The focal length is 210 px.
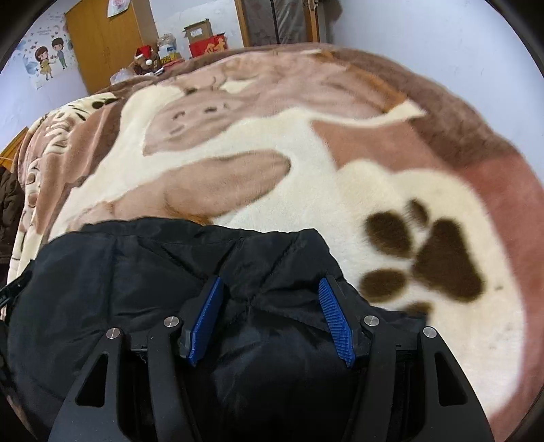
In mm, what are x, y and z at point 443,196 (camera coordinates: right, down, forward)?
(168, -31, 149)

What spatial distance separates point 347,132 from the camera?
230 mm

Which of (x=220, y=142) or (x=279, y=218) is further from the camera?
(x=220, y=142)

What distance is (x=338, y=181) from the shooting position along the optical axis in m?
0.184

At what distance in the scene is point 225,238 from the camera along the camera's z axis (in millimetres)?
140

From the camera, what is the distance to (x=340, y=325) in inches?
3.06

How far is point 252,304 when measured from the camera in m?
0.115

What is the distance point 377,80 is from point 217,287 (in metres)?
0.470

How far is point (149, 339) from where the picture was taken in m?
0.060

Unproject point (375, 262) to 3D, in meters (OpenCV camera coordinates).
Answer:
(0.078, 0.026, 0.140)

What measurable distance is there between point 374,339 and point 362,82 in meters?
0.462

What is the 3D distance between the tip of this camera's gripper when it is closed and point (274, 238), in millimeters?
30

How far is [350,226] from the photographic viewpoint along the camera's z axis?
16.0cm

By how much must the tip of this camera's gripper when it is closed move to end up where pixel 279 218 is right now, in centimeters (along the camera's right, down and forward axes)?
(0.7, -4.5, 5.2)

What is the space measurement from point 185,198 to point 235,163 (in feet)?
0.238

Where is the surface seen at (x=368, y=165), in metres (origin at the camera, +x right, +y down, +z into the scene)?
(0.094, -0.061, 0.181)

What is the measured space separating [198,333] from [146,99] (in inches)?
23.02

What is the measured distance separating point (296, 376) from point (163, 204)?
0.721ft

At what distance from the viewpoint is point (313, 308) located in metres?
0.110

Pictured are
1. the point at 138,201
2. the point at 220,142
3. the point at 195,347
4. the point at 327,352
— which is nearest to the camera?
the point at 195,347

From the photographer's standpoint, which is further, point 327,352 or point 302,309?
point 302,309

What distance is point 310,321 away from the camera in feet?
0.346

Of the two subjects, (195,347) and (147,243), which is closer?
(195,347)

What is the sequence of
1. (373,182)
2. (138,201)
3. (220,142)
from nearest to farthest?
1. (373,182)
2. (138,201)
3. (220,142)

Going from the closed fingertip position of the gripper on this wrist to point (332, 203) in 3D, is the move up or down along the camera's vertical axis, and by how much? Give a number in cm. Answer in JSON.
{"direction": "up", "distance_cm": 5.7}

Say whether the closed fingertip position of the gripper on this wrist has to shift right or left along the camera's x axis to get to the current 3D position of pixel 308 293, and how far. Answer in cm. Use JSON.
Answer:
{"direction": "right", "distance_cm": 2.1}

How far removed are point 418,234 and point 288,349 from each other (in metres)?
0.130
